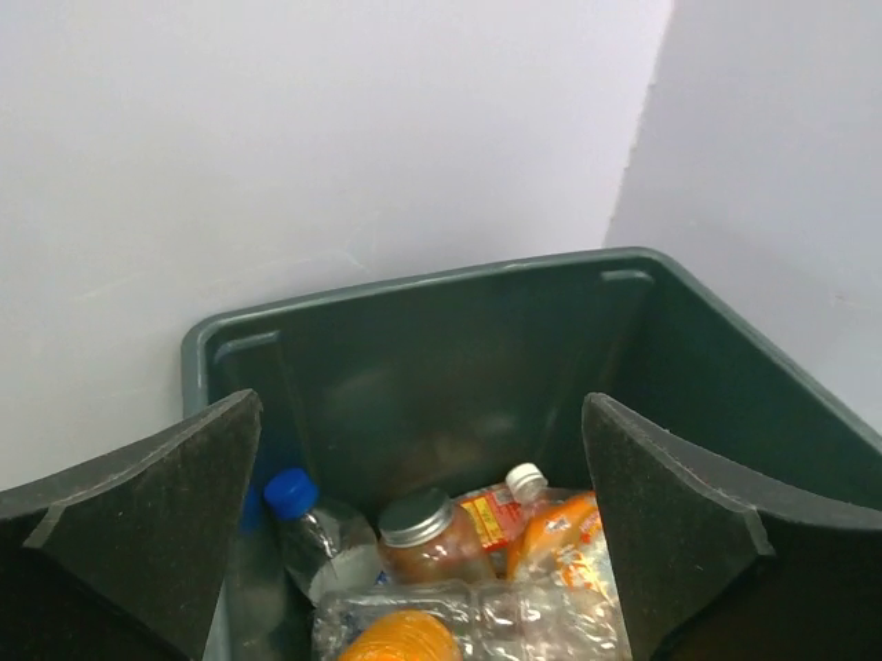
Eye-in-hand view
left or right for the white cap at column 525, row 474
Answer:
Right, I think.
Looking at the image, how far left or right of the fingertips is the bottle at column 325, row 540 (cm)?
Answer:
7.4 cm left.
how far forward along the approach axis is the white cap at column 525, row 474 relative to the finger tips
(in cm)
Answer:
12.2 cm along the approach axis.
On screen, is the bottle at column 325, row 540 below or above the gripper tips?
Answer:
In the picture, the bottle at column 325, row 540 is below the gripper tips.
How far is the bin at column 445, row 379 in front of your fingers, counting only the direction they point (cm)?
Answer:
Approx. 14.1 cm.
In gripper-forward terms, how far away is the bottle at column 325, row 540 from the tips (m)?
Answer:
Around 0.047 m forward.
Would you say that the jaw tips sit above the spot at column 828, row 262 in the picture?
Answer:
No.
